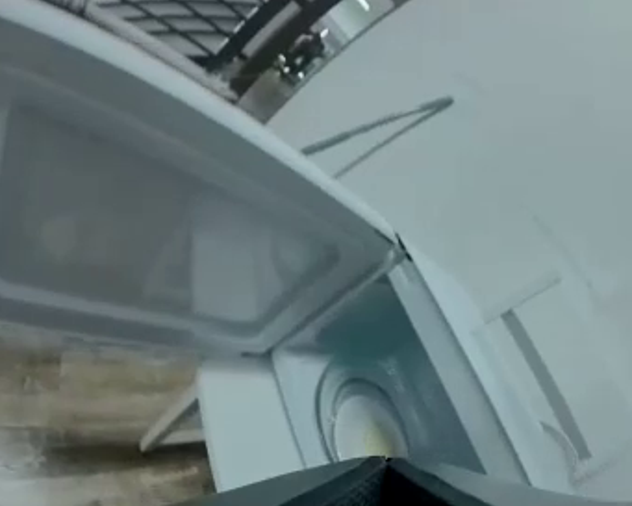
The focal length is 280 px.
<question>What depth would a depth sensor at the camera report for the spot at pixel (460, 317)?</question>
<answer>around 237 mm</answer>
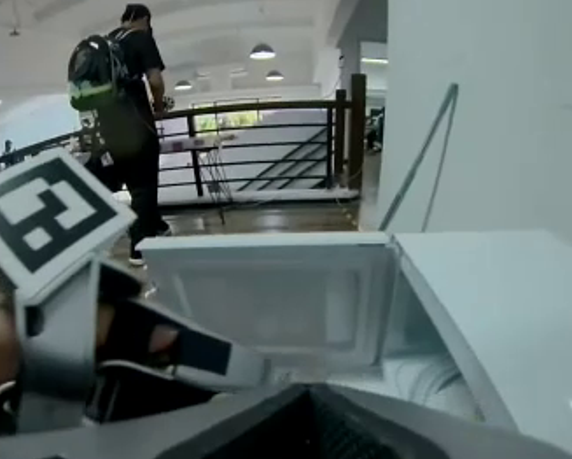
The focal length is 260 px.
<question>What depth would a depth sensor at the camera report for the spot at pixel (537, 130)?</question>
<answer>around 371 mm</answer>
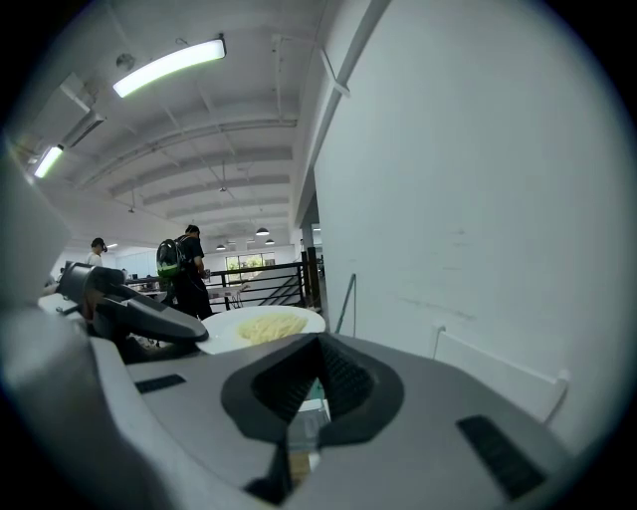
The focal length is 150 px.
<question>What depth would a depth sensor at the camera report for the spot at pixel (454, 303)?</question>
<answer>around 304 mm</answer>
